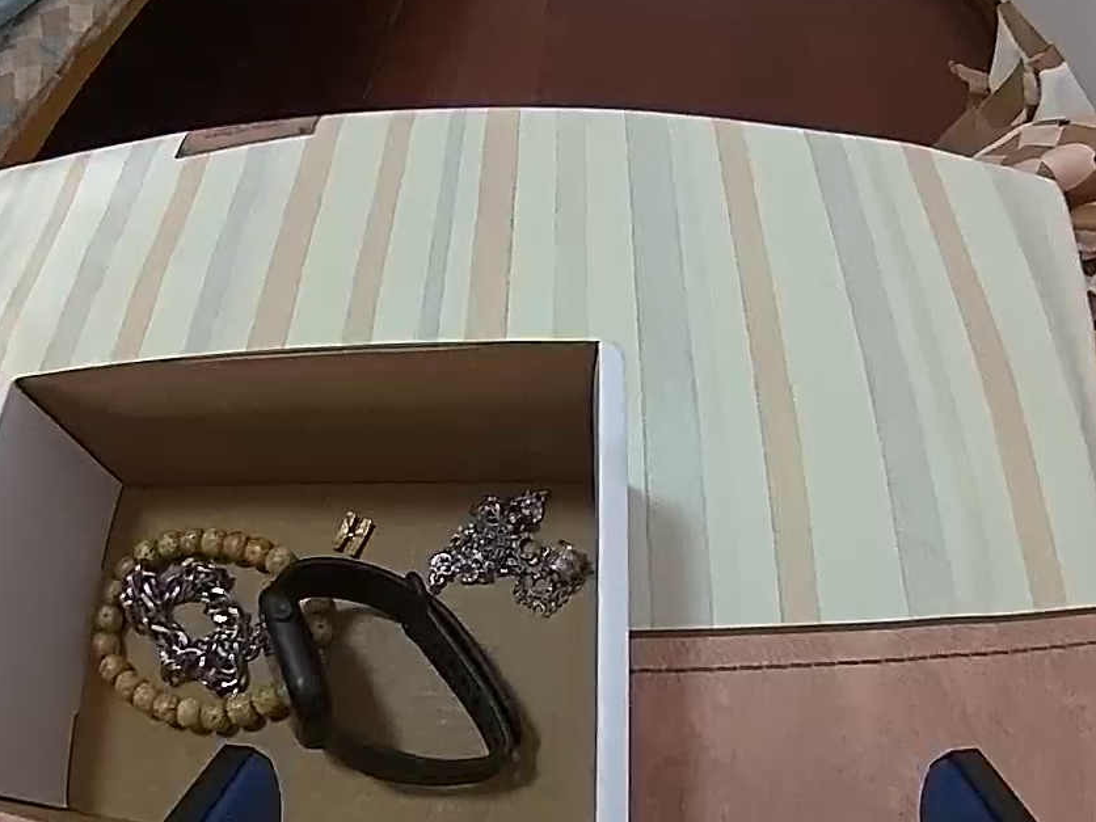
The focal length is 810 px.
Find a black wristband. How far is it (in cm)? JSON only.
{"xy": [294, 654], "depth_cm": 18.4}
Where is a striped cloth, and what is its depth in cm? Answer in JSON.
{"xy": [737, 372], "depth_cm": 26.4}
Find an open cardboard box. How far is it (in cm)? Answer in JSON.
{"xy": [3, 608], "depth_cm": 18.4}
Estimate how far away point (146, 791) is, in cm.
21.0
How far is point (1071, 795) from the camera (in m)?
0.206
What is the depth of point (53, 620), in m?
0.208
